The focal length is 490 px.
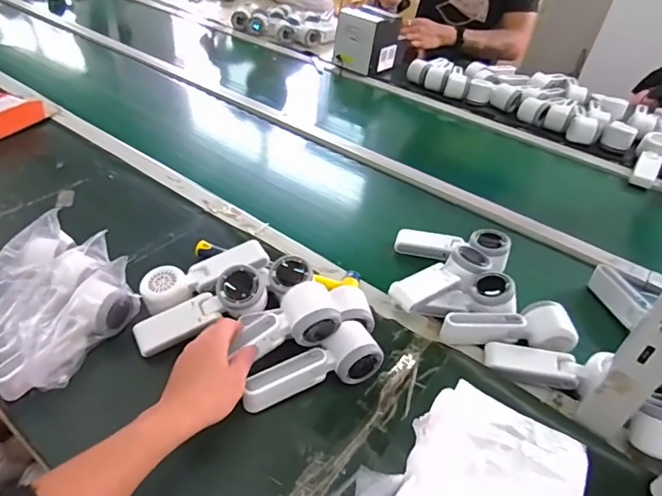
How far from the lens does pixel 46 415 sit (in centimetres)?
52.0

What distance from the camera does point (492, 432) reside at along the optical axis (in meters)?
0.49

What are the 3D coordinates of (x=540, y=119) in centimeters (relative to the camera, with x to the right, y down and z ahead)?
(49.2, -30.3, 118.9)

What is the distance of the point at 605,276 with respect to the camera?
2.467 feet

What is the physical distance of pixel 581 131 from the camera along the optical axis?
1139 millimetres

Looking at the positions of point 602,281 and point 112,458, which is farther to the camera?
point 602,281

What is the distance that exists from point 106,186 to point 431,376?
24.96 inches

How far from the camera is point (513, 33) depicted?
154.3 centimetres

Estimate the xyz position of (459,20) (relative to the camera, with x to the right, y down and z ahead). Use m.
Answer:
(0.415, -0.745, 1.627)

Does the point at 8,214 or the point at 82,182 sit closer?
the point at 8,214

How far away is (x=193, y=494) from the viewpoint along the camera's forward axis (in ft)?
1.57

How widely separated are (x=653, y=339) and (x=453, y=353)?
21.4cm

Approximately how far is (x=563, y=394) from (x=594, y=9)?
2.45 metres

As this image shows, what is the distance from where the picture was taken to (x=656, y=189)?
1.04m

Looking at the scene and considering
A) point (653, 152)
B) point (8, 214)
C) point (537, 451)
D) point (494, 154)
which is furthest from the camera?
point (494, 154)

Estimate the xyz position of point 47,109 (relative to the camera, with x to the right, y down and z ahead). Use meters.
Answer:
(-0.595, -0.290, 0.988)

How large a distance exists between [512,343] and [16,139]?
3.187 ft

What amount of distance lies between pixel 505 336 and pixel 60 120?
0.97 m

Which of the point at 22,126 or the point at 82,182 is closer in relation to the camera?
the point at 82,182

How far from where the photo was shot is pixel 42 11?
173.1 centimetres

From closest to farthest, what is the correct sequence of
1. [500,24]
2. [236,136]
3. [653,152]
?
[653,152] < [500,24] < [236,136]

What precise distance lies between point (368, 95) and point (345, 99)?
75 mm

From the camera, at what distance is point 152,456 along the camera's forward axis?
1.363ft
